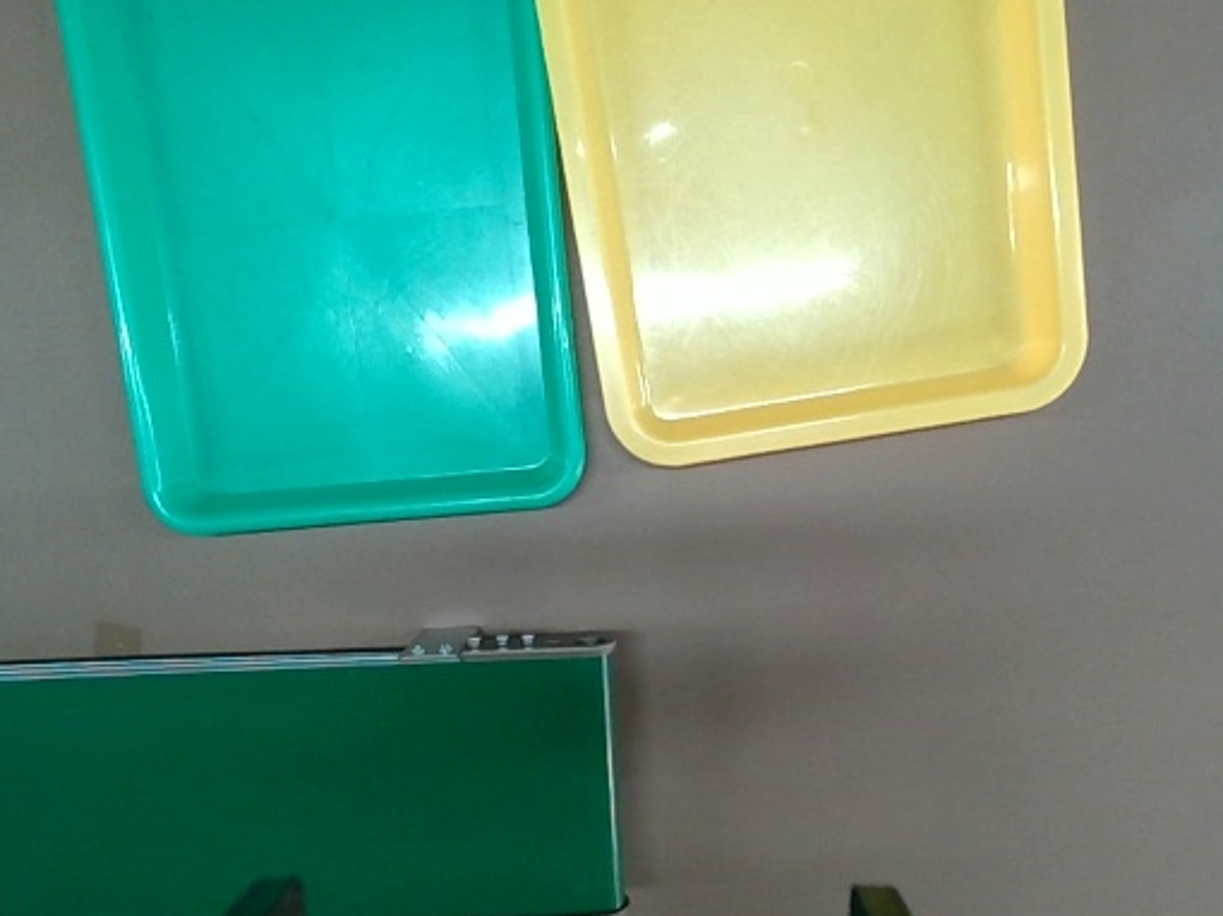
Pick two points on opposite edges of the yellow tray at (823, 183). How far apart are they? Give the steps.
Actual size: about 26.5 cm
Edge pixels: (576, 230), (1076, 195)
Size in pixels = sqrt((1076 - 576)^2 + (230 - 195)^2) = 501 px
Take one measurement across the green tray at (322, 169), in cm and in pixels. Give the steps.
Actual size: about 25.1 cm
Edge pixels: (107, 266), (561, 224)
Size in pixels = sqrt((561 - 107)^2 + (266 - 224)^2) = 456 px
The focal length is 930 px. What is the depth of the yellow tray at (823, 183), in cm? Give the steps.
Distance from the camera = focal length * actual size / size in pixels = 930 * 26.5 / 501 = 49.2 cm
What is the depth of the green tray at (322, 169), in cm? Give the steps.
Distance from the camera = focal length * actual size / size in pixels = 930 * 25.1 / 456 = 51.2 cm
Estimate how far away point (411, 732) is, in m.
0.502
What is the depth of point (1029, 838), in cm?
58.3
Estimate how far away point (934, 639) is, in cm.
56.0
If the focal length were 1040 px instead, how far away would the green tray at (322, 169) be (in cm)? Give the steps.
Distance from the camera = focal length * actual size / size in pixels = 1040 * 25.1 / 456 = 57.2 cm
